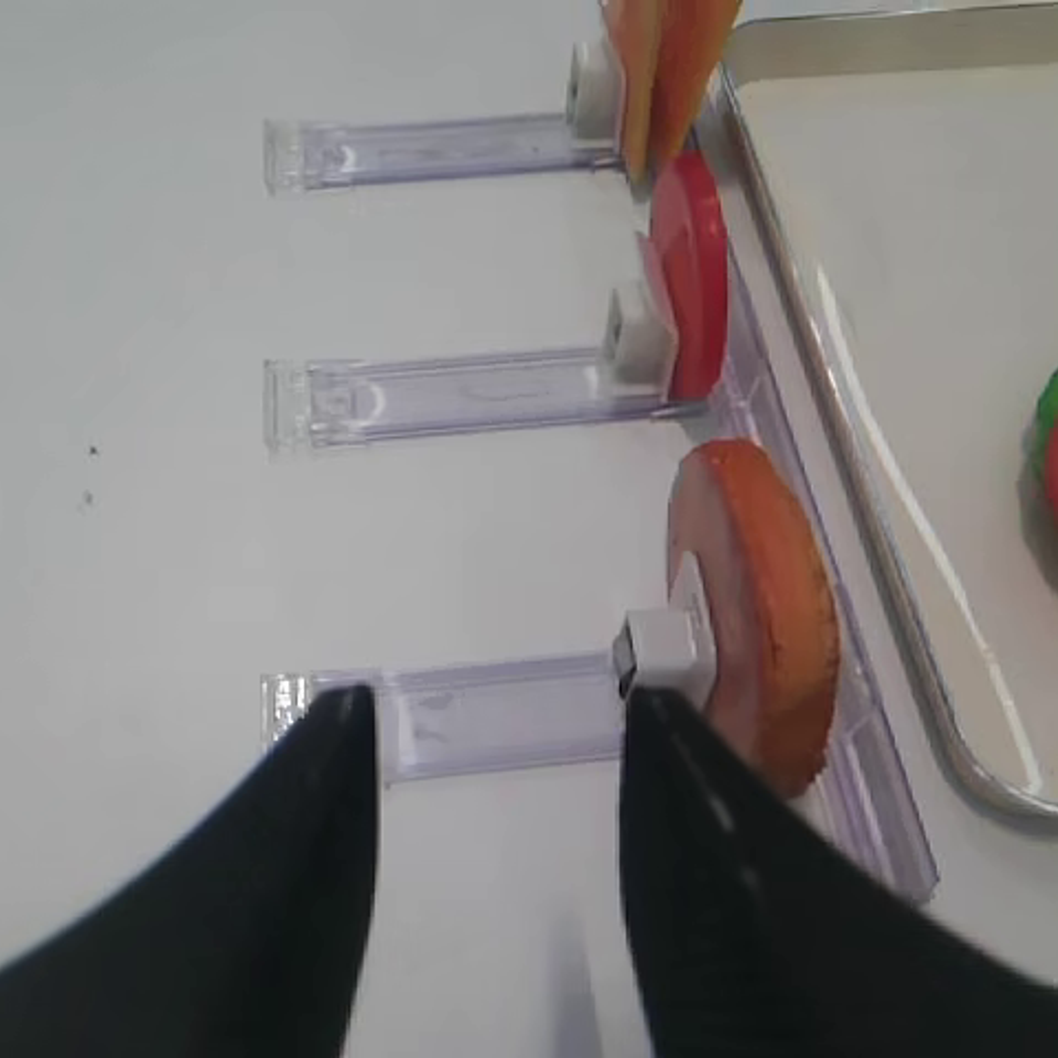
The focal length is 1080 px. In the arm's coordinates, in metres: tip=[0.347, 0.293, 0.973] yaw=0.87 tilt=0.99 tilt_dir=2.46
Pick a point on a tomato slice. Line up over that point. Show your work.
Tomato slice: at (688, 245)
Spot straight below the gripper: (522, 1026)
Offset right in the image ≈ 0.060 m
Offset up in the image ≈ 0.211 m
Image right, in the arm's axes = (cos(yaw), sin(yaw)) = (cos(0.87), sin(0.87)) = (0.645, 0.764)
Image up, in the arm's axes = (-sin(yaw), cos(yaw)) = (-0.764, 0.645)
Move = offset right · image right + offset up · image up = 0.060 · (0.645, 0.764) + 0.211 · (-0.764, 0.645) = (-0.123, 0.182) m
Goal = tip + move = (0.347, 0.293) + (-0.123, 0.182) = (0.224, 0.475) m
Distance to move = √((-0.123)² + 0.182²) = 0.220 m
Lined up before moving (within 0.02 m)? 0.220 ≥ 0.02, so no
